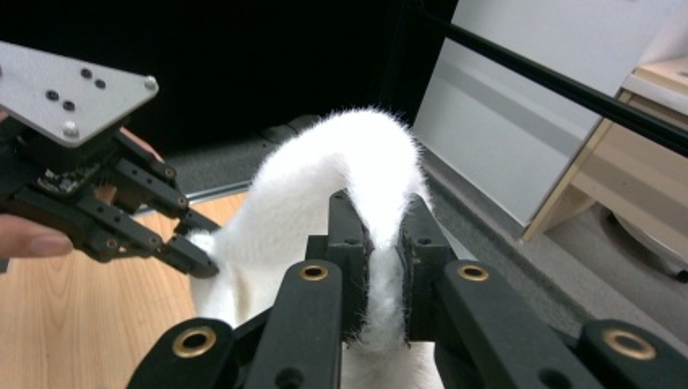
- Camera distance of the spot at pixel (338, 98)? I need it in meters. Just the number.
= 1.9
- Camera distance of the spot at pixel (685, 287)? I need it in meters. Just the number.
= 1.4
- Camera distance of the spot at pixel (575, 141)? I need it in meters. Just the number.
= 1.2
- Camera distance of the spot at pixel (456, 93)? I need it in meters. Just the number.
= 1.5
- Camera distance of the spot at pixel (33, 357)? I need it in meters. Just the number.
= 0.3
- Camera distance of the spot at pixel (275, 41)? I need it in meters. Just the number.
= 1.5
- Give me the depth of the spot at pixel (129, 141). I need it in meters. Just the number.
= 0.2
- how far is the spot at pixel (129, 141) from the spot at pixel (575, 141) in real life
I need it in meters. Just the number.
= 1.3
